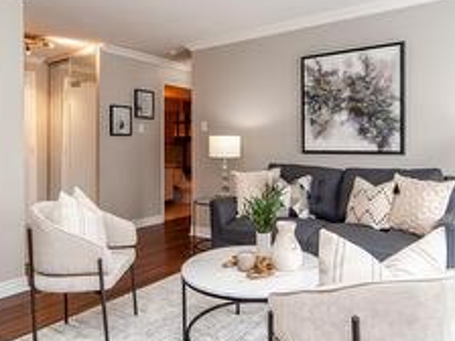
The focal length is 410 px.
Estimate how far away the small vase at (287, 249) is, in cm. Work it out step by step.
Endpoints: (287, 220), (287, 272)
Real span ≈ 27.8 cm
Apparent span = 272 - 220 = 52 px
Depth = focal length * real span / apparent span = 410 * 27.8 / 52 = 219.2 cm
